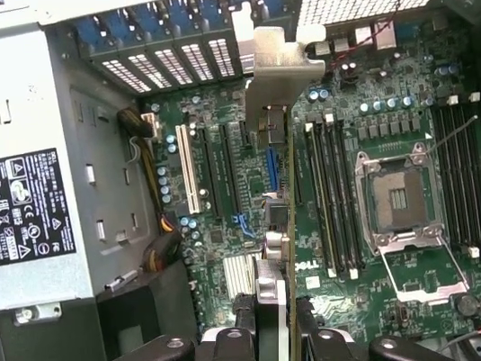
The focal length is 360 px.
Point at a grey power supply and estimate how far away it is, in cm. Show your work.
Position in the image: (29, 215)
Edges: (23, 33), (78, 297)
Size in the image = sqrt((78 - 23)^2 + (297 - 33)^2) = 270 px
Actual size: about 16.5 cm
Distance = focal length * actual size / size in the image = 360 * 16.5 / 270 = 22.0 cm
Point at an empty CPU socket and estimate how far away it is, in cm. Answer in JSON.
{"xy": [404, 201], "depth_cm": 35.0}
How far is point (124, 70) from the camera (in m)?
0.28
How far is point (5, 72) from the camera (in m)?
0.22
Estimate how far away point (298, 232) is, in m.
0.36
